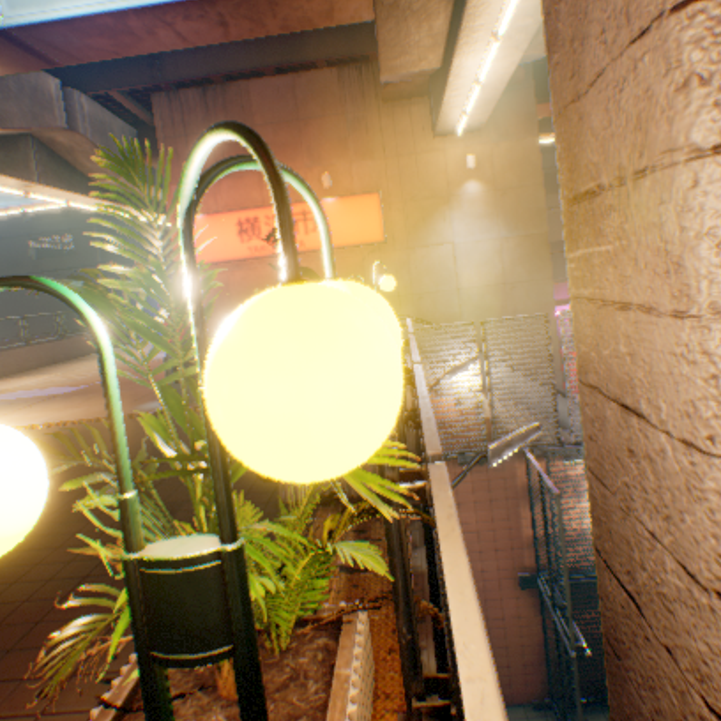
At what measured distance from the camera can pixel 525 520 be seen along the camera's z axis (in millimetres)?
10589

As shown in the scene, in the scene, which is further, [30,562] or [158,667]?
[30,562]

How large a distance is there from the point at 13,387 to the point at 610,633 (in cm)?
1895

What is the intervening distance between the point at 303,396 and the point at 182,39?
13768 mm

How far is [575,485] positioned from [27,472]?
10.3m

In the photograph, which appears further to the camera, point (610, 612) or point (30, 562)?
point (30, 562)

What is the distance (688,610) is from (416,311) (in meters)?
16.9

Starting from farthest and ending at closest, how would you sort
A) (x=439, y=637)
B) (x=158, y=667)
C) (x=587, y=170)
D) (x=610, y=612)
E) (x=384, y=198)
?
(x=384, y=198), (x=439, y=637), (x=610, y=612), (x=587, y=170), (x=158, y=667)

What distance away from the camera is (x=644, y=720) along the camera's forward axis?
7.68 feet

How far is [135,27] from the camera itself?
11088 millimetres

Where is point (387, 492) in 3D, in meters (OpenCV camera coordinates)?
(0.08, 0.38, 1.69)

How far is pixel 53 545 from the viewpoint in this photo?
5224 mm

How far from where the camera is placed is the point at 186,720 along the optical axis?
2309mm

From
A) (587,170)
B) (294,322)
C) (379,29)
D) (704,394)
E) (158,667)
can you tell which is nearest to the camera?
(294,322)

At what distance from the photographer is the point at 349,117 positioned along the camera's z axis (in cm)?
1764

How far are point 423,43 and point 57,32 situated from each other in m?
7.44

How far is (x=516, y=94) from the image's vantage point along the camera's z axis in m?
17.2

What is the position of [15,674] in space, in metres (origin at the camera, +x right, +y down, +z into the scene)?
(-1.99, 1.79, 3.45)

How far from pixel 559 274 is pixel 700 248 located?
4553 cm

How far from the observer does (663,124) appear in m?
1.48

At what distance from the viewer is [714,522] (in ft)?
5.14

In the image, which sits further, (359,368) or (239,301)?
(239,301)

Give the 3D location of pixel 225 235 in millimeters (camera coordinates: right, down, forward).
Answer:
(-4416, -4152, 18321)
